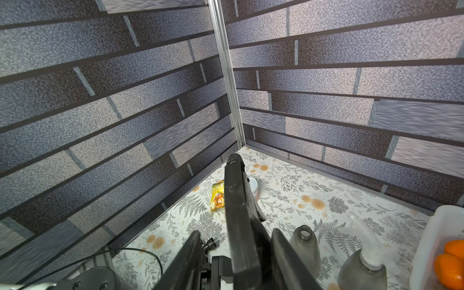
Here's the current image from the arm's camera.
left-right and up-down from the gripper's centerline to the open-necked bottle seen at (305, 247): 15.1 cm right, 25.1 cm down
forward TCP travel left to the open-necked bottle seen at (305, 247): 16.2 cm
